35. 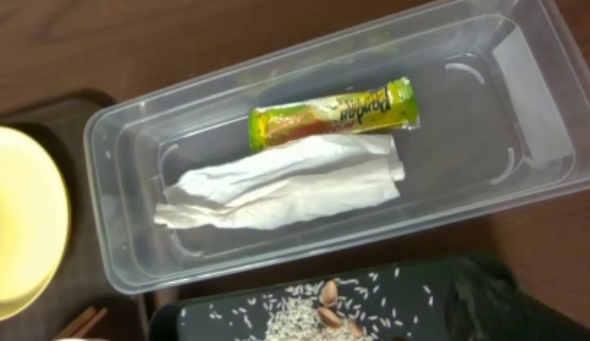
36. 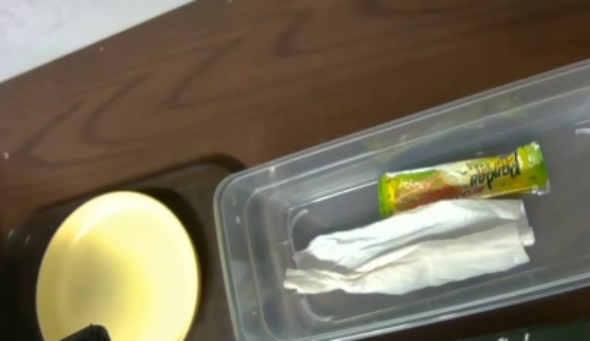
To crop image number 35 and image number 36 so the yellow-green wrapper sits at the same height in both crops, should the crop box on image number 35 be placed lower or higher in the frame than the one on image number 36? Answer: higher
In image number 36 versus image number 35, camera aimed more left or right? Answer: left
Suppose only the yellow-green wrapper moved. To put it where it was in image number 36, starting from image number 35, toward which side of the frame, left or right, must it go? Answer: right
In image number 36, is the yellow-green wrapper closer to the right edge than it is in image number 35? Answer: yes
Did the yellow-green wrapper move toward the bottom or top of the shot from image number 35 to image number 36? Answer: bottom
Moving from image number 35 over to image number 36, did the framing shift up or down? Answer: up
